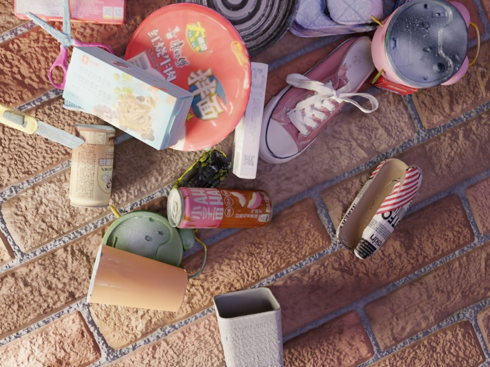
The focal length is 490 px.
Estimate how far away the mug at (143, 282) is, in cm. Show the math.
Opposite edges: (92, 272), (184, 295)
Actual span across the view ≈ 12.8 cm
Apparent span = √((184 - 92)² + (295 - 272)²) = 95 px
Distance = focal length × actual span / apparent span = 490 × 12.8 / 95 = 66.0 cm
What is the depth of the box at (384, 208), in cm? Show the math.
Opposite edges: (417, 165), (355, 255)
Actual span across the view ≈ 16.9 cm
Apparent span = √((417 - 355)² + (255 - 165)²) = 109 px
Distance = focal length × actual span / apparent span = 490 × 16.9 / 109 = 76.0 cm
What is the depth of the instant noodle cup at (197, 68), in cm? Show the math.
Opposite edges: (158, 9), (226, 138)
Actual span across the view ≈ 19.9 cm
Apparent span = √((226 - 158)² + (138 - 9)²) = 146 px
Distance = focal length × actual span / apparent span = 490 × 19.9 / 146 = 66.8 cm
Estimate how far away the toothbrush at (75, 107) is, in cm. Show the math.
Opposite edges: (64, 101), (211, 146)
Actual span across the view ≈ 22.6 cm
Apparent span = √((211 - 64)² + (146 - 101)²) = 154 px
Distance = focal length × actual span / apparent span = 490 × 22.6 / 154 = 71.9 cm
